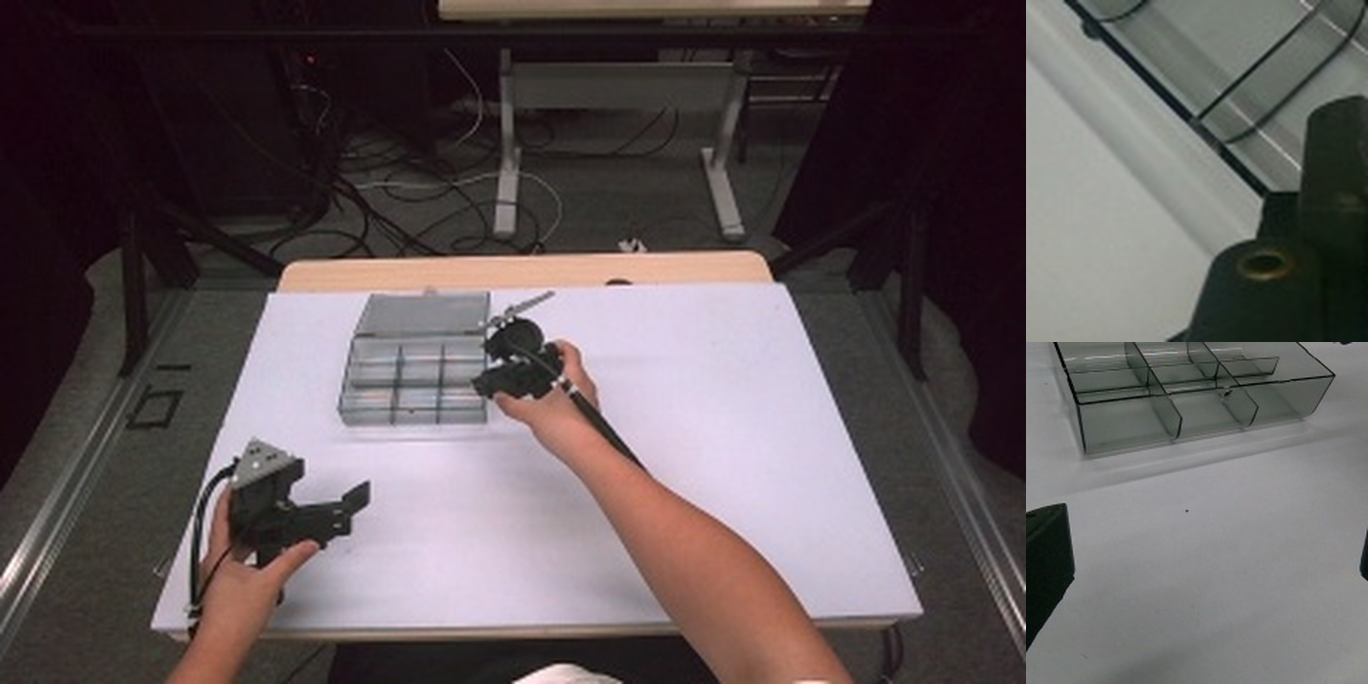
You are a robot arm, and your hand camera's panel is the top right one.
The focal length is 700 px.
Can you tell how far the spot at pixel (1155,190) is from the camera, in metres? 0.198 meters.
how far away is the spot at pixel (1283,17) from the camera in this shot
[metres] 0.202 meters.
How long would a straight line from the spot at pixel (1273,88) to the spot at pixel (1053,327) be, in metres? 0.084 meters.
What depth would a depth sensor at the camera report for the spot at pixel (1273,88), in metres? 0.184 meters.
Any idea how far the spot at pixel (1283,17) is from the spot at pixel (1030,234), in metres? 0.093 meters.
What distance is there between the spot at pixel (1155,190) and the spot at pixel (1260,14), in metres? 0.060 meters.
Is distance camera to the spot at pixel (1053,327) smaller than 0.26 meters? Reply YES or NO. YES.
